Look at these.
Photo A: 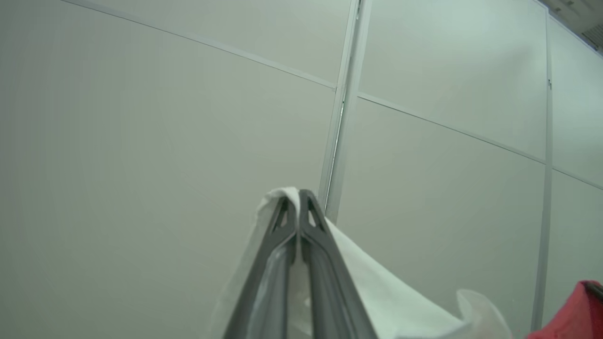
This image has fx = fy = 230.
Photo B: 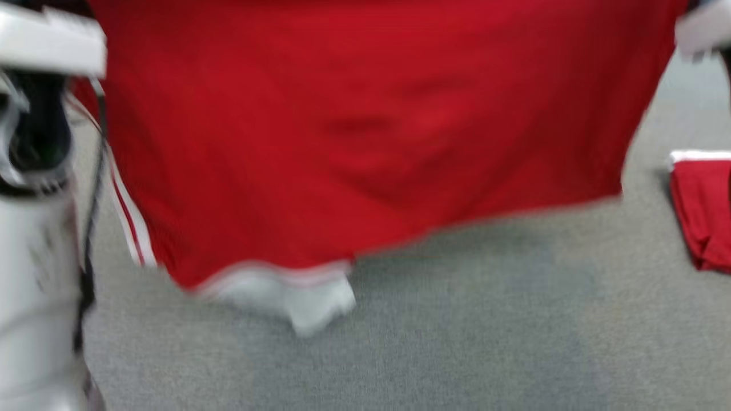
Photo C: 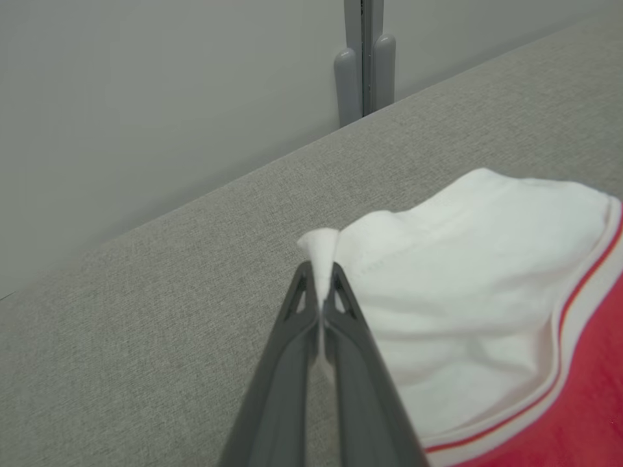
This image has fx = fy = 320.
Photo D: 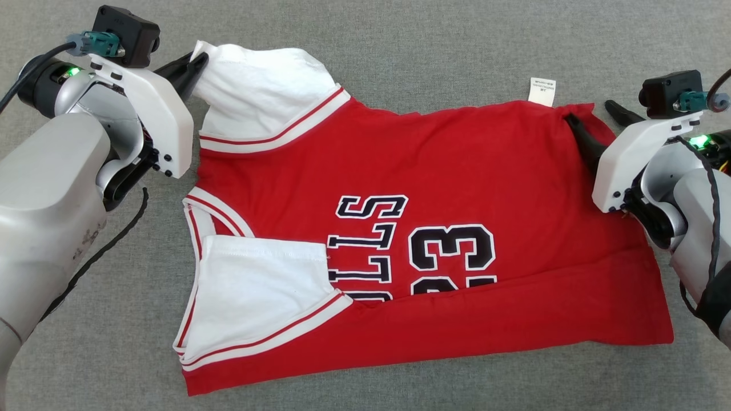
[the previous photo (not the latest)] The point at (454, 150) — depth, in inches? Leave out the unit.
8.7
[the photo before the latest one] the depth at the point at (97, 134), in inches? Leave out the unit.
17.0
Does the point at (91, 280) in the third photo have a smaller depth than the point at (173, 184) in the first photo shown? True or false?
true
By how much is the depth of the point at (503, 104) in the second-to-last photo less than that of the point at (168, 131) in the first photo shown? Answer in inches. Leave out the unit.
11.7
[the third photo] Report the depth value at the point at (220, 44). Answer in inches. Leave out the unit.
16.6
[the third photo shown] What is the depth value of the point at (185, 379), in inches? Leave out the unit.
6.5
